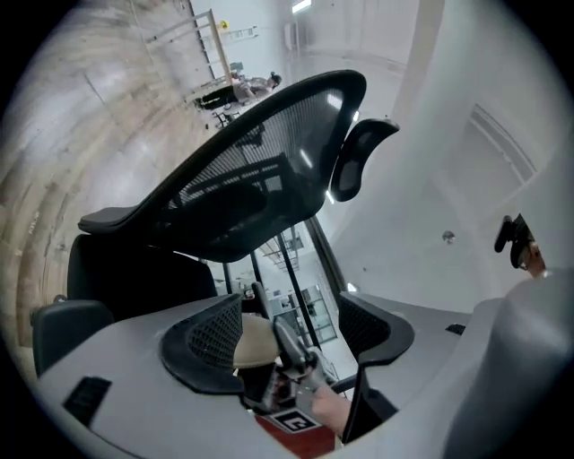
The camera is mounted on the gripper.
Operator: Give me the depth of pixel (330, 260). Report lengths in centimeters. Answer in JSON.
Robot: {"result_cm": 68.6}
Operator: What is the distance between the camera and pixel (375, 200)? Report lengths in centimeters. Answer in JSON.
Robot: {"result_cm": 216.7}
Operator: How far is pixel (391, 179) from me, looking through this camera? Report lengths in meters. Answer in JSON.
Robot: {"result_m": 1.690}
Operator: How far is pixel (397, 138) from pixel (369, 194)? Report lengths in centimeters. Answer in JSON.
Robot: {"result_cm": 109.7}
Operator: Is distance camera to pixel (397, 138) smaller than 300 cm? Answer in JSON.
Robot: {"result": true}
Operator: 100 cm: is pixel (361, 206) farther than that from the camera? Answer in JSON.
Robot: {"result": true}
